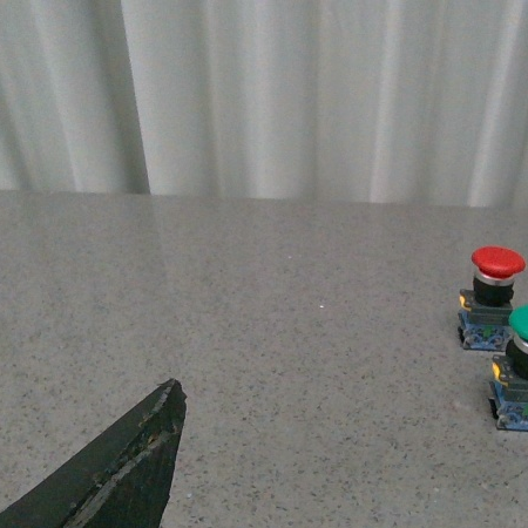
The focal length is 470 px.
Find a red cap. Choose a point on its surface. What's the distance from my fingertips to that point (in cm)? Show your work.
Where the fingertips would meet: at (371, 387), depth ≈ 10.2 cm
Red cap: at (499, 263), depth ≈ 33.8 cm
Forward = object depth - fingertip depth = 33.8 - 10.2 = 23.6 cm
Right of the fingertips ≈ 11.3 cm
Down from the fingertips ≈ -4.0 cm
Straight-line distance = √(forward² + right² + down²) = √(23.6² + 11.3² + (-4.0)²) = 26.5 cm
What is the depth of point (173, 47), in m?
0.591
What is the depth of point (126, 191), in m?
0.706
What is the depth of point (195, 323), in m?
0.397
